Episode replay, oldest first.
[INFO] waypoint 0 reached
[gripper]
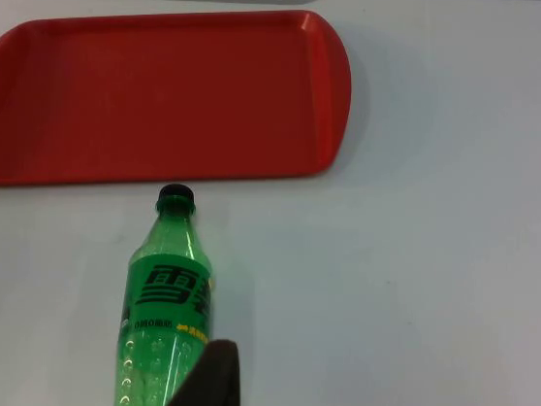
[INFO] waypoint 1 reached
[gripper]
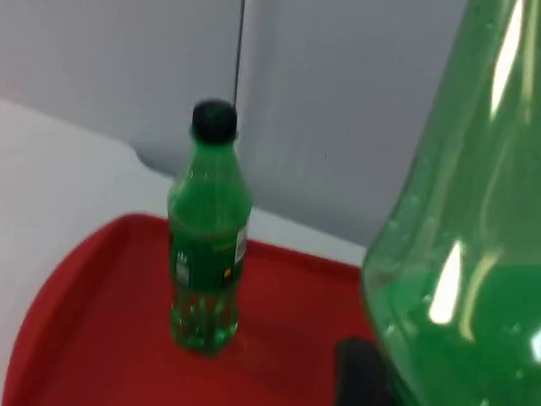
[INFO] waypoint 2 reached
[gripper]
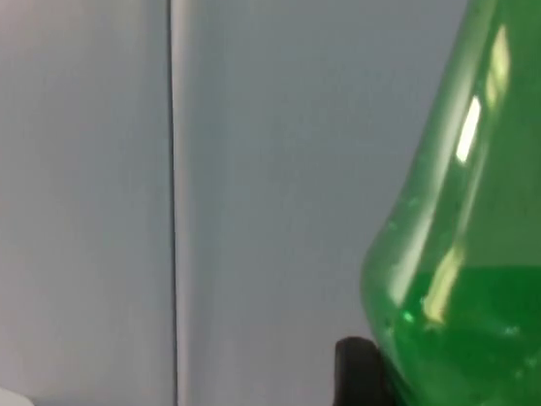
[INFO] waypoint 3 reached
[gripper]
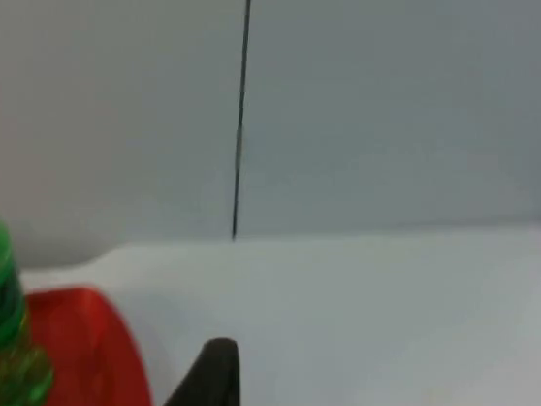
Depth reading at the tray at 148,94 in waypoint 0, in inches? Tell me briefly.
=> Around 24.4in.
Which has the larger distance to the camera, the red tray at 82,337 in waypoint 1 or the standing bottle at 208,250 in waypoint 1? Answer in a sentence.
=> I'd go with the red tray.
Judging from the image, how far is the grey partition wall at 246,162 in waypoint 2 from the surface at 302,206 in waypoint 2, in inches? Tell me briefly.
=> ~1.5in
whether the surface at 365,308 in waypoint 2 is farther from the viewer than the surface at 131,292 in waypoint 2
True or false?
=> false
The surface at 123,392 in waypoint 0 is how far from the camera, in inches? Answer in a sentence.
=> The depth is 14.1in.
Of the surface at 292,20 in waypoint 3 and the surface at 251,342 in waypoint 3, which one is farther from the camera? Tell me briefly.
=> Looks like the surface at 251,342 in waypoint 3.
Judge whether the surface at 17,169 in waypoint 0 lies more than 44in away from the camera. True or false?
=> false
